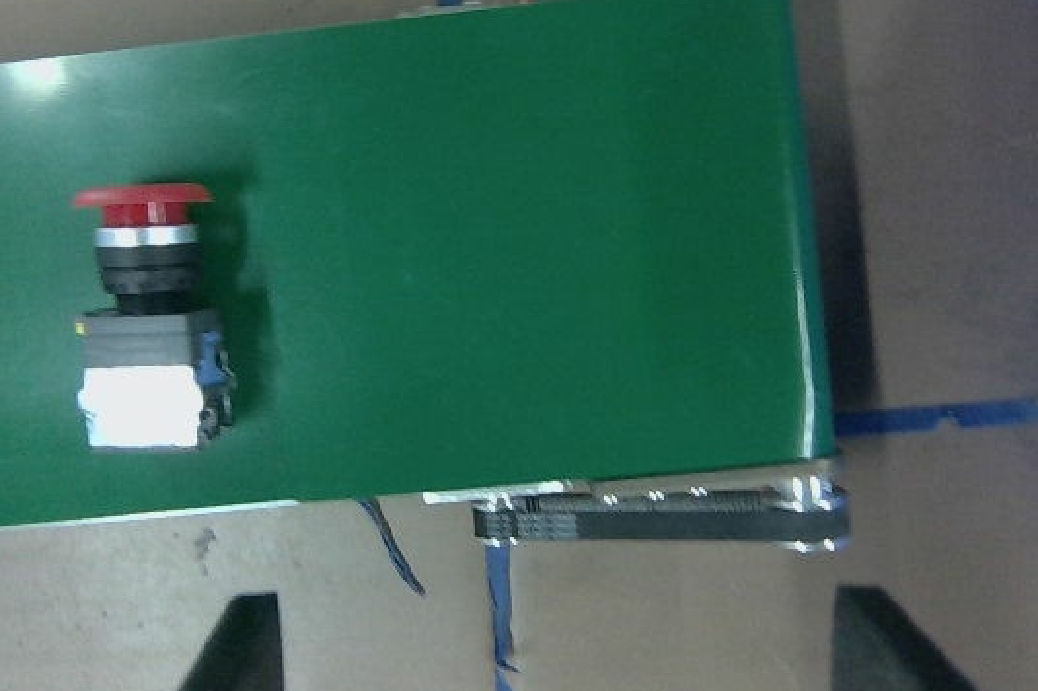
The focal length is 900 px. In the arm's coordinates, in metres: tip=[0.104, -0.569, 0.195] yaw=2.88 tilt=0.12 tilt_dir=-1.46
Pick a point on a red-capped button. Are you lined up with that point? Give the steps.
Red-capped button: pixel (141, 205)
Going straight down, the gripper lands at: (543, 477)
Gap right in the picture ≈ -0.123 m
Gap up in the picture ≈ 0.087 m
Picture right, in the arm's axes = (cos(yaw), sin(yaw)) = (cos(2.88), sin(2.88)) = (-0.966, 0.259)
Picture up, in the arm's axes = (-sin(yaw), cos(yaw)) = (-0.259, -0.966)
Move = gap right · picture right + gap up · picture up = -0.123 · (-0.966, 0.259) + 0.087 · (-0.259, -0.966) = (0.096, -0.116) m
Target = tip + move = (0.104, -0.569) + (0.096, -0.116) = (0.200, -0.685) m
Distance to move = √(0.096² + (-0.116)²) = 0.151 m
Lined up (within 0.02 m)? 0.151 ≥ 0.02, so no
